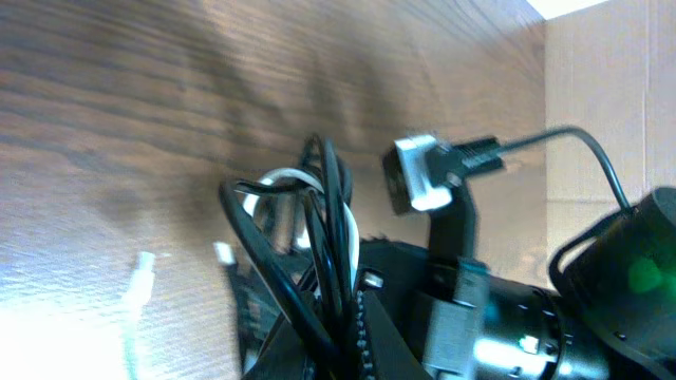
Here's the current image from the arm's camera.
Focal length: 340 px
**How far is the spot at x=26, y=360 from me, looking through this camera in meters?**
Estimated at 0.176 m.

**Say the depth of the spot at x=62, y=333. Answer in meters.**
The depth is 0.186 m.

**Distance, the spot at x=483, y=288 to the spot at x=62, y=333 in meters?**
Around 0.219 m.

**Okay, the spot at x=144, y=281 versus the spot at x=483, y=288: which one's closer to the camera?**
The nearer one is the spot at x=483, y=288.

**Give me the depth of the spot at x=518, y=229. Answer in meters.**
Estimated at 0.651 m.

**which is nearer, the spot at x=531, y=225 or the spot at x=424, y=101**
The spot at x=424, y=101 is nearer.

